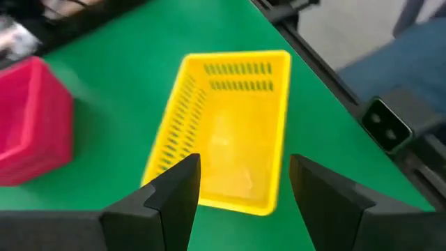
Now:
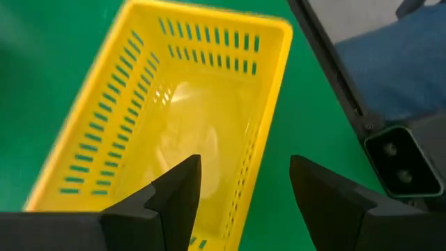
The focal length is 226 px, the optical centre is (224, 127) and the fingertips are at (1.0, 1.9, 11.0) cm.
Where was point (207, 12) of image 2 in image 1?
[234, 55]
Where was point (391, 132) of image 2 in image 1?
[373, 105]
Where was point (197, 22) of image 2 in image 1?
[229, 62]
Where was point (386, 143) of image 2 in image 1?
[372, 114]
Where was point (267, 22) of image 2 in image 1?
[273, 53]
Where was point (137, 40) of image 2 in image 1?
[192, 81]
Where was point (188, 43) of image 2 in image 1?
[224, 77]
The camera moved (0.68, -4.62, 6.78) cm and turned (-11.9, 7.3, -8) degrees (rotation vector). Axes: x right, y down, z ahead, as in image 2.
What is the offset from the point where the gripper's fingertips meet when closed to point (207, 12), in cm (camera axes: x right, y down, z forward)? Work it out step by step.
In image 1: (234, 55)
Lens distortion: small, but the point shifts too little to triangulate reliably
Depth: about 13.4 cm
Right of the camera = (x - centre x) * depth / focal length = (207 - 224) * 13.4 / 226 = -1.0 cm
Down from the camera = (y - centre y) * depth / focal length = (12 - 127) * 13.4 / 226 = -6.8 cm
Offset = (right, down, depth) - fingertips = (-1.0, -6.8, 13.4) - (1.0, 1.9, 11.0) = (-2.0, -8.7, 2.4) cm
Between the fingers? no
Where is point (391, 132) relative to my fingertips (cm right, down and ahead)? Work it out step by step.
In image 1: (373, 105)
Lens distortion: small
With the camera's turn undone = (373, 105) rotated by (11.9, -7.3, 8) degrees = (343, 78)
Parallax in y = 78 - 132 = -54 px
Pixels from centre = 78 - 127 = -49 px
Depth = (focal length * move down - pixels from centre * move ahead) / parallax = (226 * (-4.62) - (-49) * 6.78) / (-54) = (-1044.12 - (-332.22)) / (-54) = -711.9 / (-54) = 13.2 cm
Right of the camera = (x - centre x) * depth / focal length = (391 - 224) * 13.2 / 226 = 9.8 cm
Down from the camera = (y - centre y) * depth / focal length = (132 - 127) * 13.2 / 226 = 0.3 cm
Offset = (right, down, depth) - fingertips = (9.8, 0.3, 13.2) - (1.0, 1.9, 11.0) = (8.8, -1.6, 2.2) cm
Between the fingers? no
